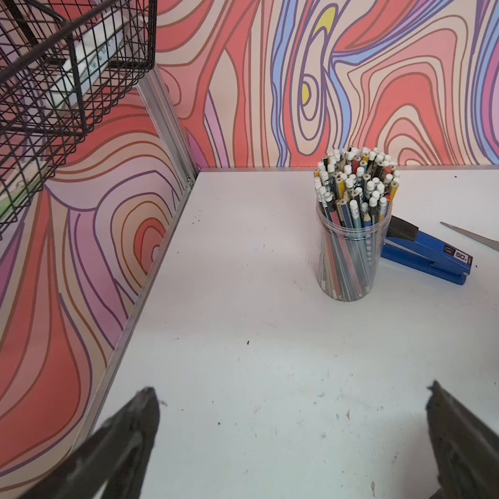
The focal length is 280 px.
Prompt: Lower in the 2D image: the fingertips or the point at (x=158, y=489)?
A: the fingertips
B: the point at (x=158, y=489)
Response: B

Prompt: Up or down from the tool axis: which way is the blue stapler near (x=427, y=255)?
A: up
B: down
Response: B

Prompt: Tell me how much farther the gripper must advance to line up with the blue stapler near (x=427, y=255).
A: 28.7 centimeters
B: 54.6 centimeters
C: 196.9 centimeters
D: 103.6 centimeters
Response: A

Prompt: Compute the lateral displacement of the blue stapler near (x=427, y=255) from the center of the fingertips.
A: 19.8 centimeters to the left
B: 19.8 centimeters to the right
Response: B

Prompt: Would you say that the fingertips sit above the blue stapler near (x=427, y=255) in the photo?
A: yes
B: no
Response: B

